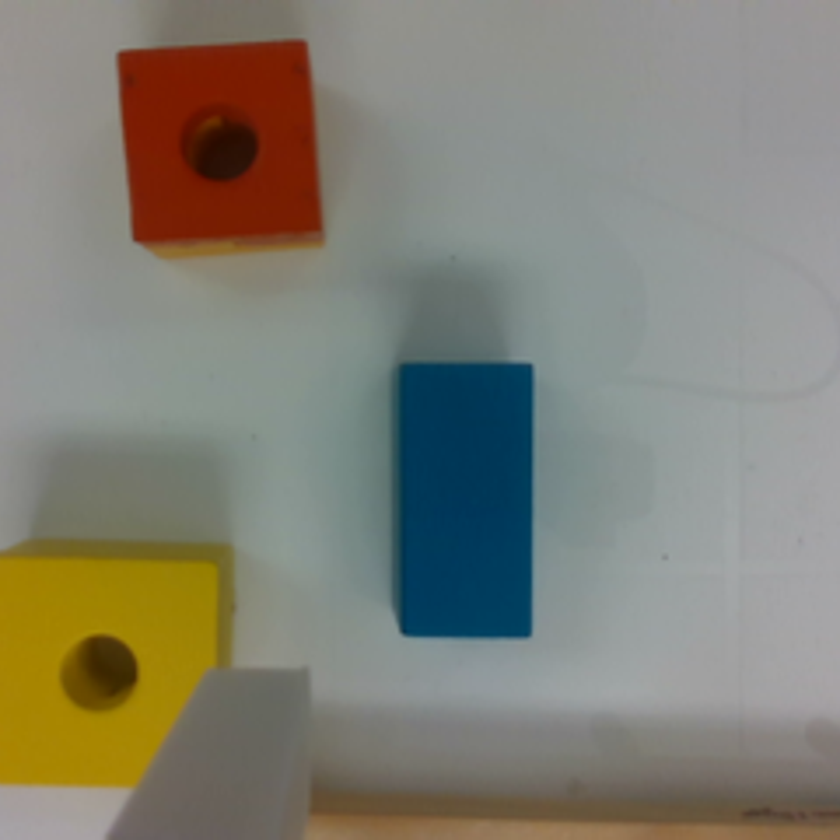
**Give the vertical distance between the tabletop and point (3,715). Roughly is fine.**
29 mm

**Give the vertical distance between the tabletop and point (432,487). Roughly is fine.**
28 mm

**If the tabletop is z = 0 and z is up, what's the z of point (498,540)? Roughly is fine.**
28 mm

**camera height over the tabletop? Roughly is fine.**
257 mm

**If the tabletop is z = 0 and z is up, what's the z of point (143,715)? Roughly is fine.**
29 mm

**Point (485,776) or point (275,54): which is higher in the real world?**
point (275,54)

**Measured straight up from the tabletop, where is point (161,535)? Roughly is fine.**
0 mm

